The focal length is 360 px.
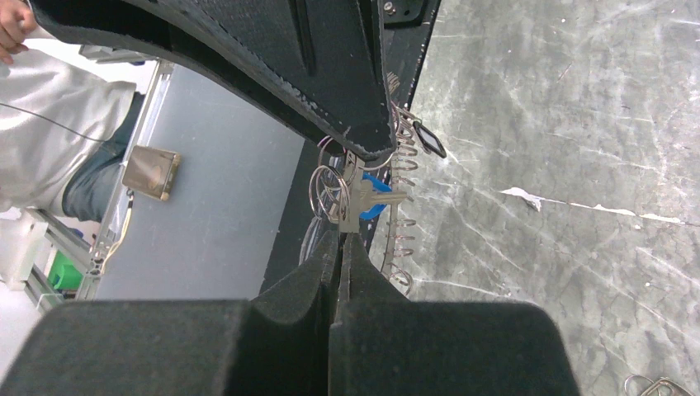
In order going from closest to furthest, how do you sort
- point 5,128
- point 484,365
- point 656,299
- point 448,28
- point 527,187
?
1. point 484,365
2. point 656,299
3. point 527,187
4. point 448,28
5. point 5,128

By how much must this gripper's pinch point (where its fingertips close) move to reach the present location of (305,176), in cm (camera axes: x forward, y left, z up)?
(25.2, 5.2, 4.0)

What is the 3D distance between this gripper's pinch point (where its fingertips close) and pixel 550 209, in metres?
0.189

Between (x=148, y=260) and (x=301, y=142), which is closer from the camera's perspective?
(x=301, y=142)

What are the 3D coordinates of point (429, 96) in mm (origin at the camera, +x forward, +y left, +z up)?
(343, -70, 95)

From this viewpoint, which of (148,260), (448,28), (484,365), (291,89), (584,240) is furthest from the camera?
(148,260)

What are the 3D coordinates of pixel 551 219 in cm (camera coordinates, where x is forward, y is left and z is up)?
(26.3, -14.3, -1.7)

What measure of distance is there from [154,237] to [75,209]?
0.448m

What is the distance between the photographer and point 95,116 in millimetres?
852

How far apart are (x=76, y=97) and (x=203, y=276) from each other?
0.688 metres

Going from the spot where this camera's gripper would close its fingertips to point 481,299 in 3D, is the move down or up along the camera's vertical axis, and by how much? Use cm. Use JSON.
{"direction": "down", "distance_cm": 6.1}

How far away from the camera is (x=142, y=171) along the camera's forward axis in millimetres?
598

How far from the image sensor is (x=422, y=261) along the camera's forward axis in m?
0.309

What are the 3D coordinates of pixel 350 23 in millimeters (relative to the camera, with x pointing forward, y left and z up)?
(106, 2, 51)

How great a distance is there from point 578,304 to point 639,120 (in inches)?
5.28

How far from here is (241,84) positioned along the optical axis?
0.134m

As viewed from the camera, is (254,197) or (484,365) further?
(254,197)

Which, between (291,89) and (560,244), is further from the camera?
(560,244)

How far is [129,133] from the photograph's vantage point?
2.816 ft

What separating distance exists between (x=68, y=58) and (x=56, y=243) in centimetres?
47.8

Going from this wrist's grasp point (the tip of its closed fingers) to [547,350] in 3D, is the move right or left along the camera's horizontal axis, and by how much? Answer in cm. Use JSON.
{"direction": "right", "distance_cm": 2.2}

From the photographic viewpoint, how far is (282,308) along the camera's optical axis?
0.240ft

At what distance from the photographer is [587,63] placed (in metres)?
0.274

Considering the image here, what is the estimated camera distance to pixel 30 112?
30.44 inches

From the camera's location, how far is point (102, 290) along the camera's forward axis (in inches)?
23.59

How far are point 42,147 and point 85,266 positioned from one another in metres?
0.370

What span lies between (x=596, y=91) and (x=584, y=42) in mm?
44
